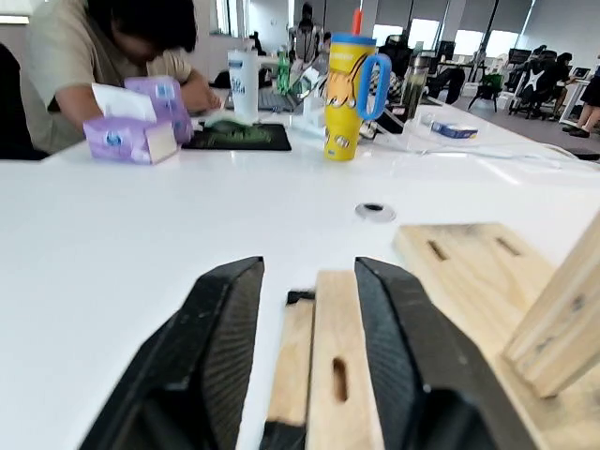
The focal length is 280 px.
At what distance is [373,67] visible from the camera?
0.538m

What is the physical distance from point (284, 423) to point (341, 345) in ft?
0.216

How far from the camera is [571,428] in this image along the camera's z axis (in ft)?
0.548

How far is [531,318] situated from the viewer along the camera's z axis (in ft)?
0.630

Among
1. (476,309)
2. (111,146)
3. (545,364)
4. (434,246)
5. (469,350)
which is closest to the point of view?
(469,350)

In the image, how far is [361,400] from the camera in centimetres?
18.2

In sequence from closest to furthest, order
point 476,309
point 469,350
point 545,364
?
point 469,350
point 545,364
point 476,309

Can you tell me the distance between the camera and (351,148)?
0.655 metres

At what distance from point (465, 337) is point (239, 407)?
0.057 metres

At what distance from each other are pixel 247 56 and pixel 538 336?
88.8cm

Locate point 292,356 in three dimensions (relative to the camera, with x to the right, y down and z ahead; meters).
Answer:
(-0.010, 0.084, 0.213)

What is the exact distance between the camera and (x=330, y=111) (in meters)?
0.596

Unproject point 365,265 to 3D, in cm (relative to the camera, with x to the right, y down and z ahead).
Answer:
(1.8, 0.6, 8.6)

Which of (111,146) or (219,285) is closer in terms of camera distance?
(219,285)

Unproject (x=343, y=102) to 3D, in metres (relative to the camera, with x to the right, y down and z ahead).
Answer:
(0.076, -0.287, 0.574)

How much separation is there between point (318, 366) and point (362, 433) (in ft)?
0.160

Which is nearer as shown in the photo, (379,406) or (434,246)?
(379,406)

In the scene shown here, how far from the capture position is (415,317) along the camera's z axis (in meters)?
0.062

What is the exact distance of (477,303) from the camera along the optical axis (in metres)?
0.254

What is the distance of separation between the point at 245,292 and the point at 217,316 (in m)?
0.015

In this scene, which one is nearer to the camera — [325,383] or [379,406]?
[379,406]

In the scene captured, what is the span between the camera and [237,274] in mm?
75

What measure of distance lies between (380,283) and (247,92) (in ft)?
2.937
